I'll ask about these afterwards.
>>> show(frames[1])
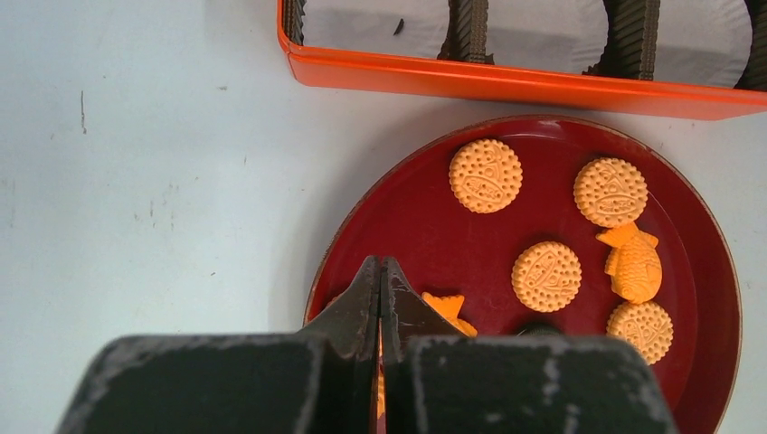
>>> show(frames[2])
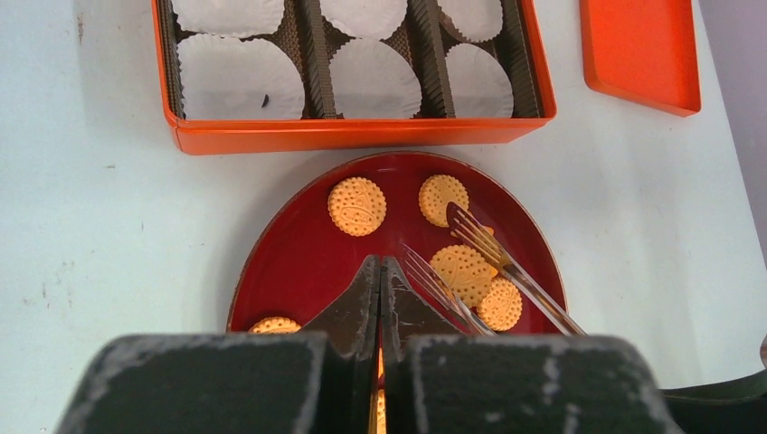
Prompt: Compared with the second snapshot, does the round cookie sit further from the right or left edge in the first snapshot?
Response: left

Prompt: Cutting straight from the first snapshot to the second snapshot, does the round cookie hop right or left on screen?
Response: left

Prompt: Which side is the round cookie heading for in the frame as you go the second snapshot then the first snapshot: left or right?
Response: right

